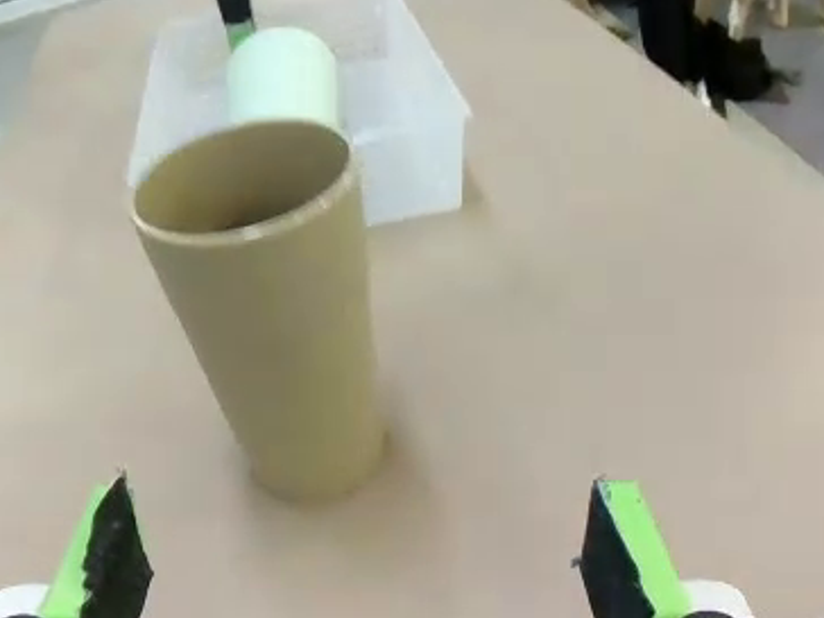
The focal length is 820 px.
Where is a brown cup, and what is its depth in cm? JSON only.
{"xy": [268, 320], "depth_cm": 28.6}
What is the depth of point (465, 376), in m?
0.414
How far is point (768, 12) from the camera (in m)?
2.739
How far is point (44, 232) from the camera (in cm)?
59.5
